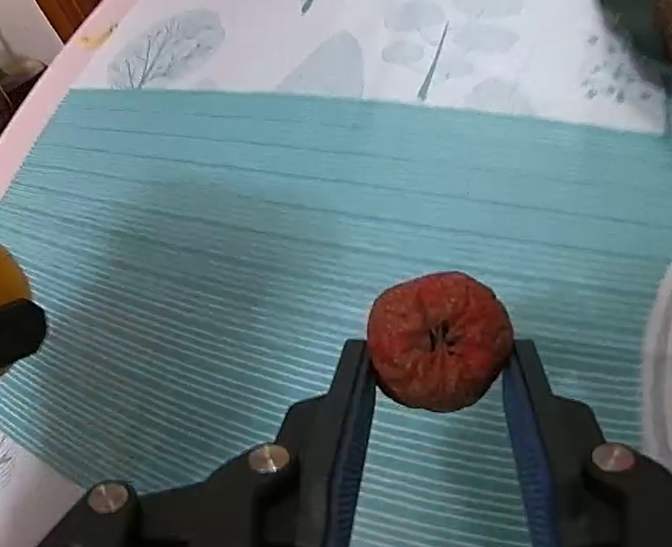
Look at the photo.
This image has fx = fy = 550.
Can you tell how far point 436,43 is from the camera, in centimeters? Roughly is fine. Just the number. 28
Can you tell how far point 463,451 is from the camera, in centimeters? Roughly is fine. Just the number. 19
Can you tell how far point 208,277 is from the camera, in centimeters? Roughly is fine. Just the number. 25
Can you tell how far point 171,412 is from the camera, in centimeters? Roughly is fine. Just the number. 23
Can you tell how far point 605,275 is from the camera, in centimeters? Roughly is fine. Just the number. 20
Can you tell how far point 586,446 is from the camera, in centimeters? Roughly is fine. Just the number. 8
